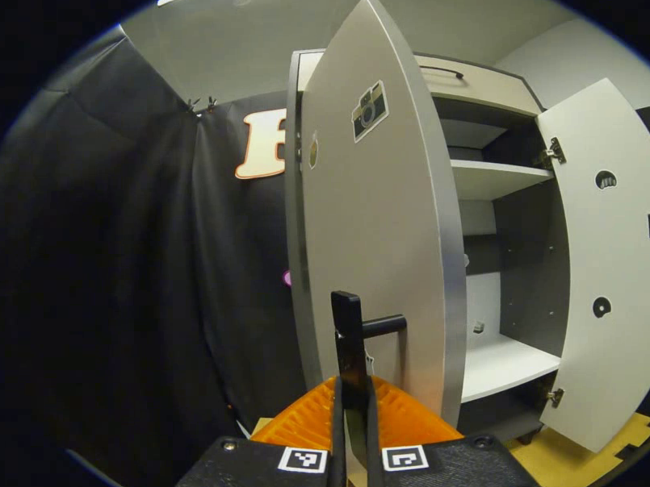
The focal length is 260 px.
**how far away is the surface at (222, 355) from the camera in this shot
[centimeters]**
It's 17.6 cm away.

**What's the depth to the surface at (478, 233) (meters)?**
0.157 m.

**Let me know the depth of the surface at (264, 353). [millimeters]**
That's 176 mm.

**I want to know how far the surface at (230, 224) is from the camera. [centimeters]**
It's 18.7 cm away.

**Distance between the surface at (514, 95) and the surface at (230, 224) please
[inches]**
It comes to 8.2 in.

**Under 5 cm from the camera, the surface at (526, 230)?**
no

